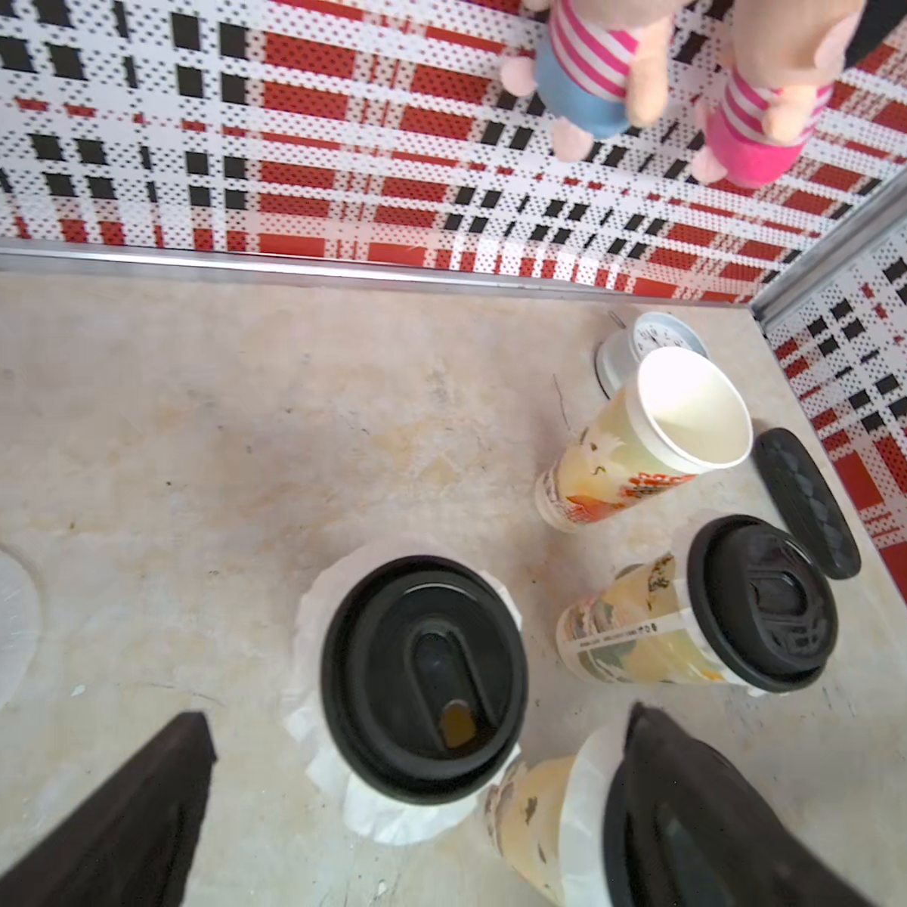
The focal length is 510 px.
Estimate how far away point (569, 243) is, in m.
0.624
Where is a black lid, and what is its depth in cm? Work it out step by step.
Location: (426, 691)
Opposite edges: (321, 679), (526, 679)
Span in the image = 526 - 321 = 205 px
Actual span ≈ 8.2 cm
Distance = focal length · actual span / span in the image = 510 · 8.2 / 205 = 20.4 cm
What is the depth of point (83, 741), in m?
0.309
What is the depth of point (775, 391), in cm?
65.7
